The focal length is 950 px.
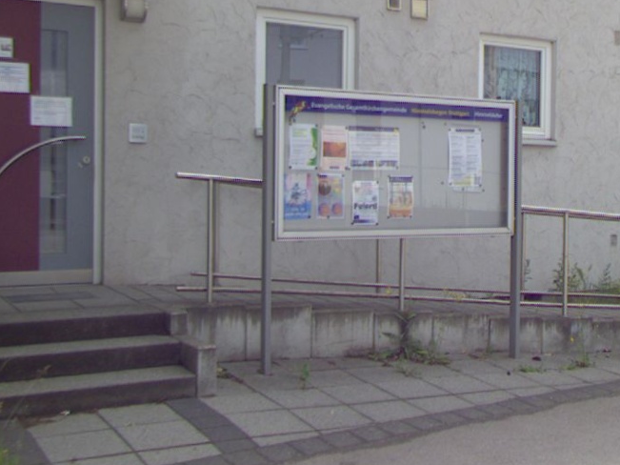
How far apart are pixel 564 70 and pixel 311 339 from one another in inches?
174

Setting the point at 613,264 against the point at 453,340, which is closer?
the point at 453,340

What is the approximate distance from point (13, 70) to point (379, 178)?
2.84m

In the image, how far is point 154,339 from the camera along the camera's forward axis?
5.97 meters

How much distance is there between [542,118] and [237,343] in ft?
14.6

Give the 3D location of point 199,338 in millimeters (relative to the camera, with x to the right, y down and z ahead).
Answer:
(-733, 686, 6503)

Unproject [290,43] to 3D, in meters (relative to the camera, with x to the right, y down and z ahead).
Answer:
(-0.17, -1.58, 8.19)

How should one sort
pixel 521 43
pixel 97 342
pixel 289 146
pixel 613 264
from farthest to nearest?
pixel 613 264, pixel 521 43, pixel 289 146, pixel 97 342

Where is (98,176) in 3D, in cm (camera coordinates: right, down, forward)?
(-163, -42, 754)

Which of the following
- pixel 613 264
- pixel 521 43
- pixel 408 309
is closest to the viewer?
pixel 408 309

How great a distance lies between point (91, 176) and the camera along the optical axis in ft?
24.7

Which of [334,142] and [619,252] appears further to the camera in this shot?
[619,252]

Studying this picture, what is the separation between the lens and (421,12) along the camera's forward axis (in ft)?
28.5

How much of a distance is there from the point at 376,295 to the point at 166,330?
2435 millimetres

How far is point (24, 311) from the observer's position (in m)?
6.25

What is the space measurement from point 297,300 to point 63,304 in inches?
63.5

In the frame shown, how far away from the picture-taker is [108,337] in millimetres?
6050

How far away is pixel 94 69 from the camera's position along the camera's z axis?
24.5ft

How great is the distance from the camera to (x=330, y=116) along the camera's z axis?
21.3 ft

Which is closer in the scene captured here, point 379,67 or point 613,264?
point 379,67

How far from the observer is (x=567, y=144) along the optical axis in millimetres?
9625

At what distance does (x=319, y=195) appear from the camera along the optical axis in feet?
21.2

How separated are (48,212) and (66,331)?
174 centimetres
